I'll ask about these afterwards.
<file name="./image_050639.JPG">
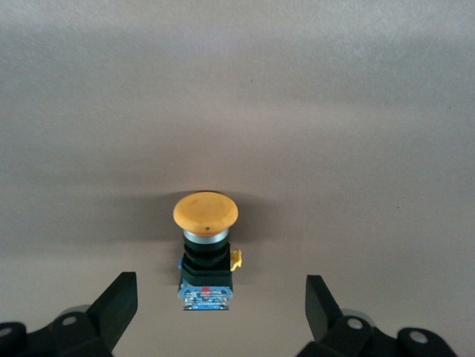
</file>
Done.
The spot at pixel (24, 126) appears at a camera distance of 16.6 centimeters.
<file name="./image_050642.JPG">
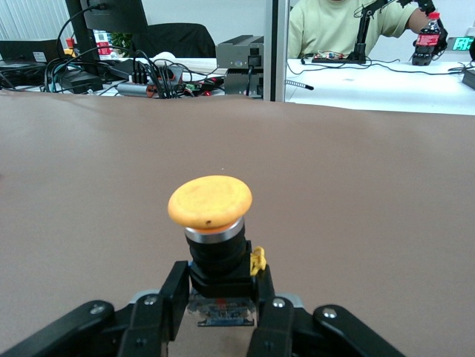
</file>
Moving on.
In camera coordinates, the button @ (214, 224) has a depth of 11.6 centimeters.
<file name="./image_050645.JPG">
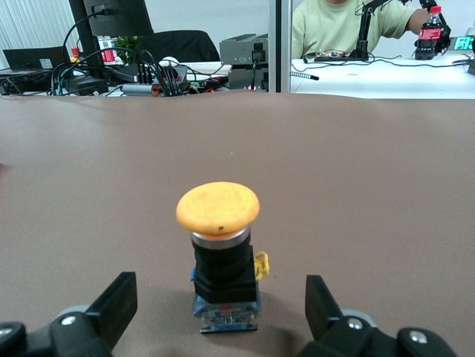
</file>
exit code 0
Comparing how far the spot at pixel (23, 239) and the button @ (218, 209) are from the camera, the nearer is the button @ (218, 209).
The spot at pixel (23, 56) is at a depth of 99.2 centimeters.
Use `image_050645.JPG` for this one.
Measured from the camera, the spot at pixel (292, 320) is 16.0 centimeters away.
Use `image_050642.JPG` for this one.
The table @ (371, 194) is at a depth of 31.5 centimeters.
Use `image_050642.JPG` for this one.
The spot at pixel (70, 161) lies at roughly 40.6 centimeters from the camera.
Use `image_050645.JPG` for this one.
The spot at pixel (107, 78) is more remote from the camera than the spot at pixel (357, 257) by 76.8 centimeters.
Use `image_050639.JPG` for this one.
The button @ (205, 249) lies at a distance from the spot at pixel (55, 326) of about 8.9 centimeters.
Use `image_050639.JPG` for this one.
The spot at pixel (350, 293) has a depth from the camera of 23.9 centimeters.
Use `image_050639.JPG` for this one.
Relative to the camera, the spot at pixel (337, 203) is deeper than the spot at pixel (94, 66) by 4.6 centimeters.
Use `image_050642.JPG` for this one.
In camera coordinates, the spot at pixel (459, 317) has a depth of 18.8 centimeters.
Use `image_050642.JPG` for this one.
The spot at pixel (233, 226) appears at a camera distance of 12.5 centimeters.
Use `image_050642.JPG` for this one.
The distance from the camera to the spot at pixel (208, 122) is 52.4 centimeters.
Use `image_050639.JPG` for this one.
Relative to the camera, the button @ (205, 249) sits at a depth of 17.7 centimeters.
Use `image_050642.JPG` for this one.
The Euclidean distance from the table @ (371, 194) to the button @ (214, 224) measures 25.2 centimeters.
